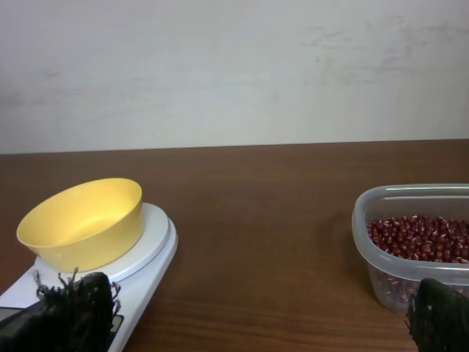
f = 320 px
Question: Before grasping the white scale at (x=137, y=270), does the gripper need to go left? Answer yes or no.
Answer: yes

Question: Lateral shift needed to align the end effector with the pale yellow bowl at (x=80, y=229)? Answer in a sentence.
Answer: The sideways correction needed to align the end effector with the pale yellow bowl is 0.217 m left.

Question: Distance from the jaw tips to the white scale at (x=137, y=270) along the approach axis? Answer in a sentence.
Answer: Ignoring sideways offset, the white scale at (x=137, y=270) is ahead of the fingertips along the tool axis by 0.176 m.

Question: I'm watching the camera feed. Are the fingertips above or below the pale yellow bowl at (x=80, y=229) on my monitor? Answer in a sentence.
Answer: The fingertips appear below the pale yellow bowl at (x=80, y=229) in the camera image.

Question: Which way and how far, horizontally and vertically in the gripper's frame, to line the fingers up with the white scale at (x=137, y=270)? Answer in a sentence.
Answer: It's 0.130 m left and 0.147 m down in the gripper's frame.

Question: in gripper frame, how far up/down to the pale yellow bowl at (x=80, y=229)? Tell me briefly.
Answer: You'd move 0.138 m down.

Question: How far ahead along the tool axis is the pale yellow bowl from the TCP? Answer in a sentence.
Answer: The remaining forward travel before the fingers are even with the pale yellow bowl is 0.234 m.

